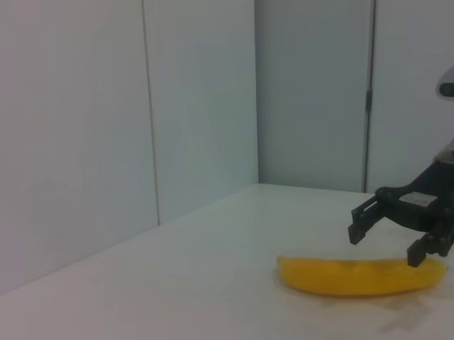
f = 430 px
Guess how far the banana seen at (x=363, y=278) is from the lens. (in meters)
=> Roughly 0.448m from the viewpoint.
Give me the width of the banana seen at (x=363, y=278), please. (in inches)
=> Around 1.4in, I'd say.
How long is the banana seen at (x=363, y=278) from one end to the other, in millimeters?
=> I'd put the banana seen at (x=363, y=278) at 173mm.
